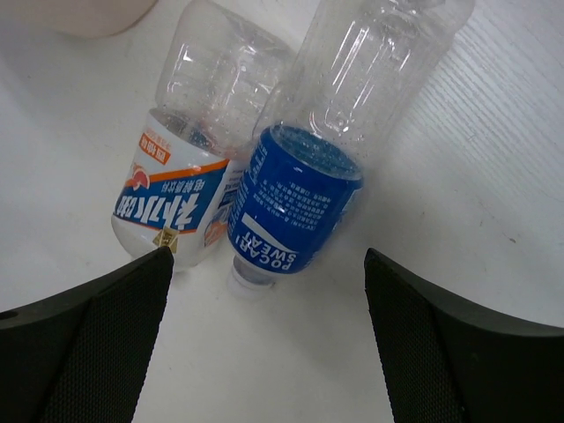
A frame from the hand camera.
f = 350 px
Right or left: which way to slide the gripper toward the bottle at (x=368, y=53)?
right
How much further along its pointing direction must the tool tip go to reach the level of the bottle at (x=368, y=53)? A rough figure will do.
around 12 centimetres
